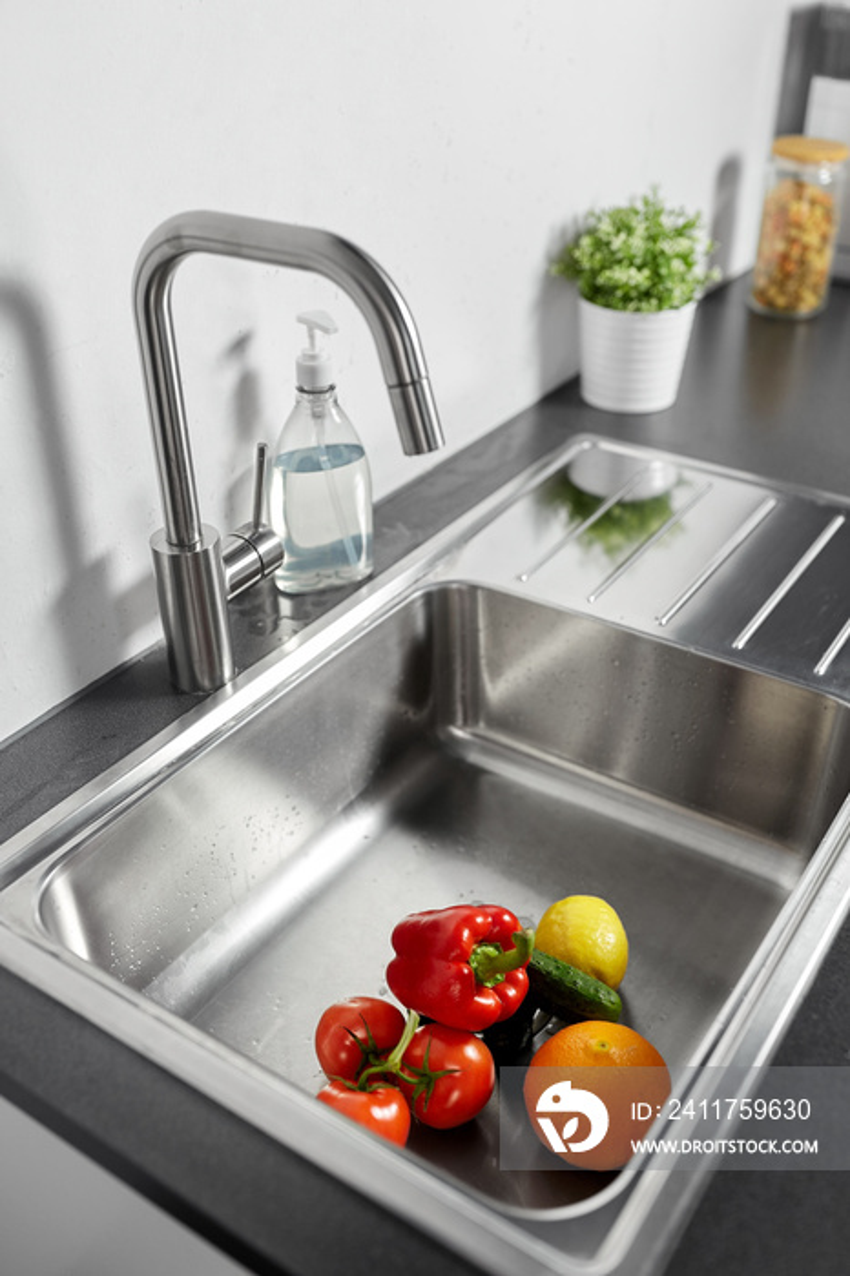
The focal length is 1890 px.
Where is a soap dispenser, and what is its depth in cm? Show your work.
Location: (320, 482)
Edges: (312, 310), (323, 587)
Span in the image = √((323 - 312)² + (587 - 310)²) = 277 px
True span ≈ 18.7 cm
Distance = focal length × true span / span in the image = 1890 × 18.7 / 277 = 127.6 cm
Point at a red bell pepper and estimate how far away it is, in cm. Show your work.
Location: (462, 965)
Edges: (389, 965), (526, 965)
Span in the image = 526 - 389 = 137 px
True span ≈ 7.6 cm
Distance = focal length × true span / span in the image = 1890 × 7.6 / 137 = 104.8 cm
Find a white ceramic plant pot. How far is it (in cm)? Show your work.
Location: (632, 356)
Edges: (580, 376), (690, 336)
Span in the image = √((690 - 580)² + (376 - 336)²) = 117 px
True span ≈ 9.6 cm
Distance = focal length × true span / span in the image = 1890 × 9.6 / 117 = 155.1 cm
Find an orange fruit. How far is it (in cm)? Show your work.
Location: (595, 1092)
Edges: (564, 1160), (624, 1025)
Span in the image = √((624 - 564)² + (1160 - 1025)²) = 148 px
True span ≈ 8.2 cm
Distance = focal length × true span / span in the image = 1890 × 8.2 / 148 = 104.7 cm
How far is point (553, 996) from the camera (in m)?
1.115
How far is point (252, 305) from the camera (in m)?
1.246
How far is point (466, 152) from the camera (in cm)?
139.3
